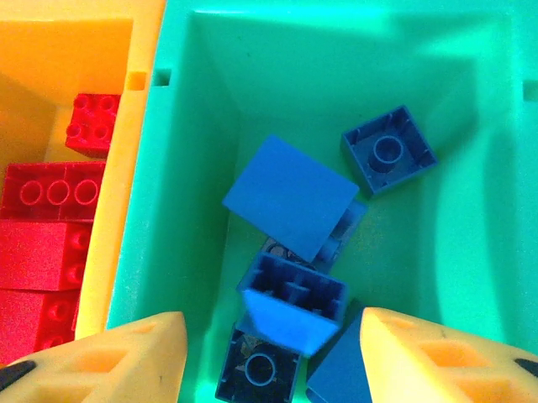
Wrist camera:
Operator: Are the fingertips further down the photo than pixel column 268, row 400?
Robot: no
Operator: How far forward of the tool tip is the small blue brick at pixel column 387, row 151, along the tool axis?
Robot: about 7.9 cm
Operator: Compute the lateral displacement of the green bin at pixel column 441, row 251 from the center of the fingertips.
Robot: right 6.7 cm
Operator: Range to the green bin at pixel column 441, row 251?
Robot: about 13.0 cm
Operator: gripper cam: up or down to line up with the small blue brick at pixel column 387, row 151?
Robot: up
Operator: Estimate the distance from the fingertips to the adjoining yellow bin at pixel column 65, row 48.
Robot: about 14.4 cm
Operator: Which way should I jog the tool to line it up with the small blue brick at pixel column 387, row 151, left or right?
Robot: right
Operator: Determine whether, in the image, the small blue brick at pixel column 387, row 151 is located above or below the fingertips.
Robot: above
